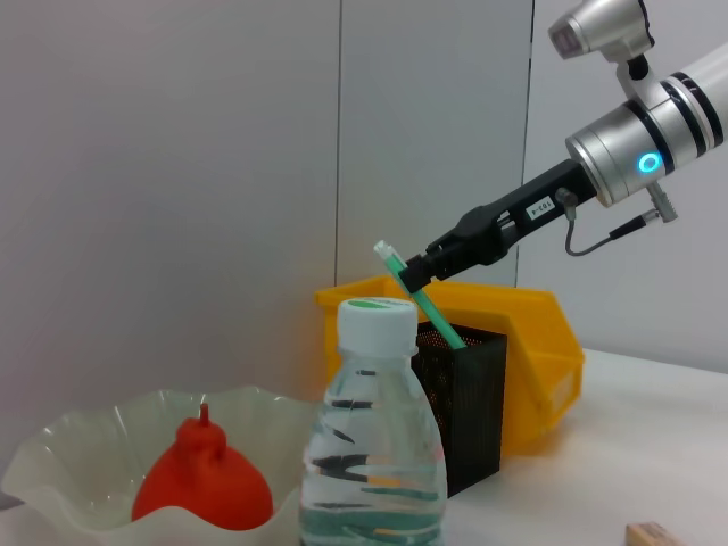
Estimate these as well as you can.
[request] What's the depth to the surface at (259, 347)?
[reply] The surface at (259, 347) sits 629 mm from the camera.
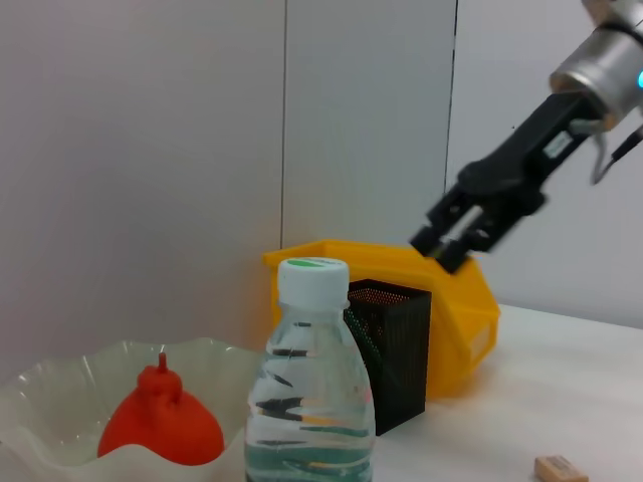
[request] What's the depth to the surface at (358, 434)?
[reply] The surface at (358, 434) sits 267 mm from the camera.
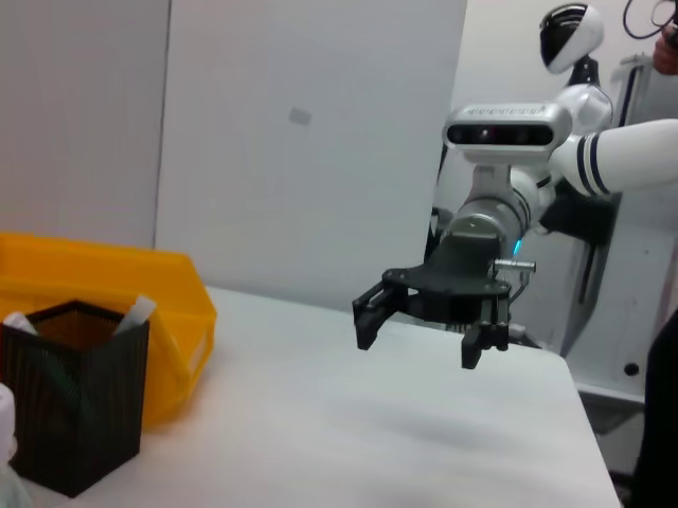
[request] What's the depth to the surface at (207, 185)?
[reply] The surface at (207, 185) sits 937 mm from the camera.
